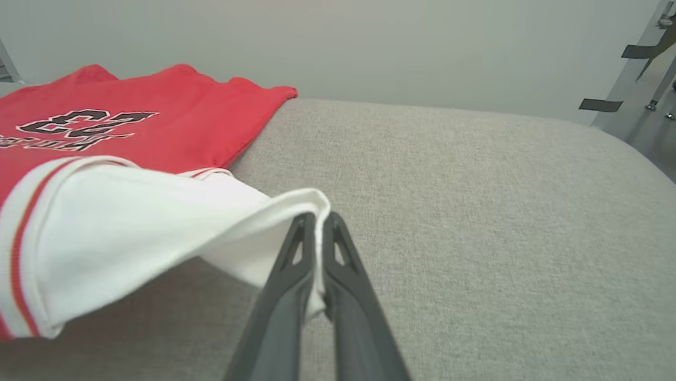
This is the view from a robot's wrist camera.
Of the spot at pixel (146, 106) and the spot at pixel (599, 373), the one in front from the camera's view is the spot at pixel (599, 373).
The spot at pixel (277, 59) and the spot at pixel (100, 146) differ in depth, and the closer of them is the spot at pixel (100, 146).
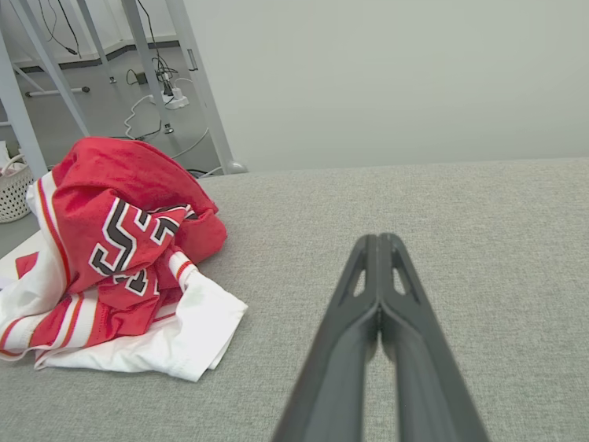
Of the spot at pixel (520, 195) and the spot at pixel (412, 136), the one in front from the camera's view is the spot at pixel (520, 195).
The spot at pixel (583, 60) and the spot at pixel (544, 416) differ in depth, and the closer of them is the spot at pixel (544, 416).
